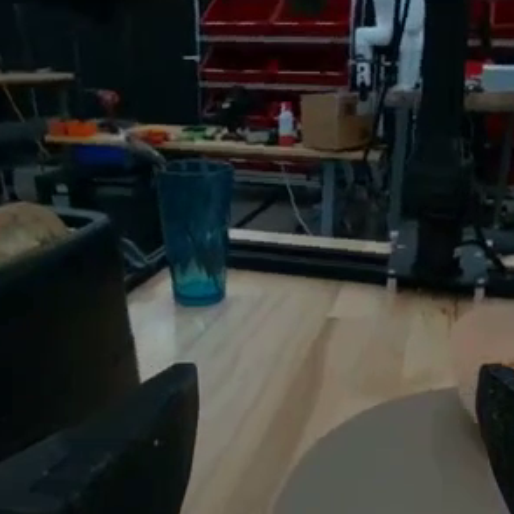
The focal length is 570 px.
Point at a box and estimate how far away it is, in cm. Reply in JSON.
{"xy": [336, 130], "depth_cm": 266.3}
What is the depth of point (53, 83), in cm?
378.9
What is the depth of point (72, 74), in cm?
384.4
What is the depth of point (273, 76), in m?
3.94
